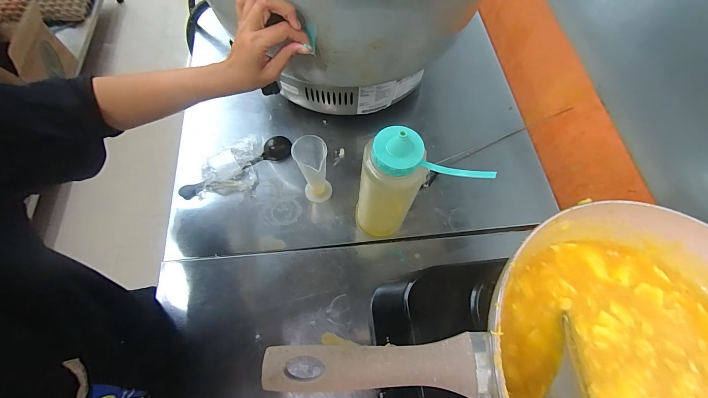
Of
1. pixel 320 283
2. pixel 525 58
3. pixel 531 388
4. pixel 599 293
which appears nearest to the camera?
pixel 531 388

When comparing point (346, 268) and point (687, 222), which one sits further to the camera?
point (346, 268)

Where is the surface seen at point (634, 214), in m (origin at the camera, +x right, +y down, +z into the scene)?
(0.304, 0.017, 0.330)

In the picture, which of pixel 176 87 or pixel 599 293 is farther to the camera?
pixel 176 87

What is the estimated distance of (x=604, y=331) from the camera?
314mm

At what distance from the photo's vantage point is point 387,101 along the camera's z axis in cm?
57.1

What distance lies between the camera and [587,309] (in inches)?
12.72

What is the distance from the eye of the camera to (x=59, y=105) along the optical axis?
343 mm

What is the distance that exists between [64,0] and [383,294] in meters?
2.552

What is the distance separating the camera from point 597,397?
0.959 ft

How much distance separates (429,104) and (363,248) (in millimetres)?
361

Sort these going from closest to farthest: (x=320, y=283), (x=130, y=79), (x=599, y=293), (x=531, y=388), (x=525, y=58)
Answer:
(x=531, y=388) → (x=599, y=293) → (x=130, y=79) → (x=320, y=283) → (x=525, y=58)

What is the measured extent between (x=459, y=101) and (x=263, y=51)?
1.488ft

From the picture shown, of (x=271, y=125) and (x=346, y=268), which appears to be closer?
(x=346, y=268)

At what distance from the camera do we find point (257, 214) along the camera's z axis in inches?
21.36

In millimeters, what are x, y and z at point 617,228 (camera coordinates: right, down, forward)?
(304, 34, 352)

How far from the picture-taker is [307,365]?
1.455 ft

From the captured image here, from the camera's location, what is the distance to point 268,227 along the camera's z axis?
1.746 ft

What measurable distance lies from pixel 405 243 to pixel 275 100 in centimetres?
40.3

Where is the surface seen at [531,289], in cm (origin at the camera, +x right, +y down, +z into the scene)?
(19.2, 9.8, 32.9)

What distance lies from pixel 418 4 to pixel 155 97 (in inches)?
13.42

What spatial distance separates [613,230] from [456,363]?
25.5cm

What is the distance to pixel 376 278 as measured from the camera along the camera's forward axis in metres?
0.494
